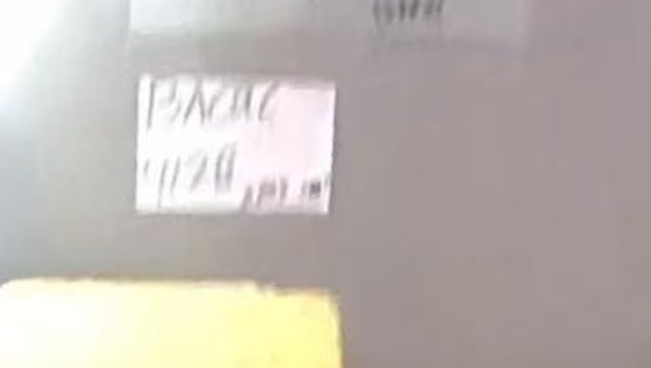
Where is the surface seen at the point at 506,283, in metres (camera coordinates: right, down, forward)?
(0.159, 0.087, 1.161)

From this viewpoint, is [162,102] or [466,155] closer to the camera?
[162,102]

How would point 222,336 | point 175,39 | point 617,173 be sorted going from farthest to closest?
point 617,173 > point 175,39 > point 222,336

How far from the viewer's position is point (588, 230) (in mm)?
1146

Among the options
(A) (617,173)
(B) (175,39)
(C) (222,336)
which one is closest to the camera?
(C) (222,336)

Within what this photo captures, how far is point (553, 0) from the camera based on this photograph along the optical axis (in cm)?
111.4

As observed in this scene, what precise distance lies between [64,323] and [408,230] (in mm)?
516

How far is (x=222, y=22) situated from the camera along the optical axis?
40.50 inches

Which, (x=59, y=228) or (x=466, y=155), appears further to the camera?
(x=466, y=155)

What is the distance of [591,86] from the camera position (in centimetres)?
112.4

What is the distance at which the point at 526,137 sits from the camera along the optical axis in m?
1.138

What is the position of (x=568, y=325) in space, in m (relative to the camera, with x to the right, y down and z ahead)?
(0.213, 0.124, 1.160)

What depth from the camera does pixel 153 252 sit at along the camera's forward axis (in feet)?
3.466

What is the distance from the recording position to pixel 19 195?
1042mm

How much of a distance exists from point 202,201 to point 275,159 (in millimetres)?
66

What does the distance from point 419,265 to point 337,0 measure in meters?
0.261

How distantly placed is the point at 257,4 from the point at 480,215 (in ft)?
0.918

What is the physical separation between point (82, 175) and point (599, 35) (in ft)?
1.447

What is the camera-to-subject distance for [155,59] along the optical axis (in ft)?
3.377

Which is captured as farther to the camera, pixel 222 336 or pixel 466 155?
pixel 466 155

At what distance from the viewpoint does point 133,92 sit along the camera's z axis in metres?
1.032

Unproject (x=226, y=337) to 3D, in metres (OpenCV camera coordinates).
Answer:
(-0.050, 0.078, 0.681)

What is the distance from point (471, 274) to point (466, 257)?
1.6 centimetres
